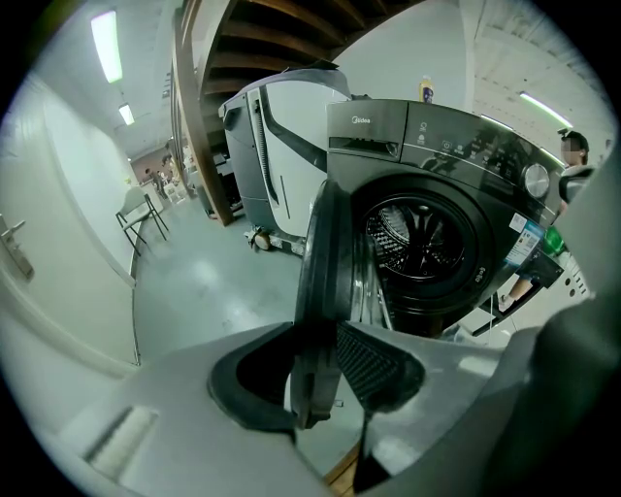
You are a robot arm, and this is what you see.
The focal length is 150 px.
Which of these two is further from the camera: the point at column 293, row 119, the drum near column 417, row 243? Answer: the drum near column 417, row 243
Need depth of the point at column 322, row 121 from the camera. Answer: 44 centimeters
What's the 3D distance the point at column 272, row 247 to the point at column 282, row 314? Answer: 53 centimeters
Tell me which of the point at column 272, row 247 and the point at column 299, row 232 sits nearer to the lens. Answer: the point at column 299, row 232
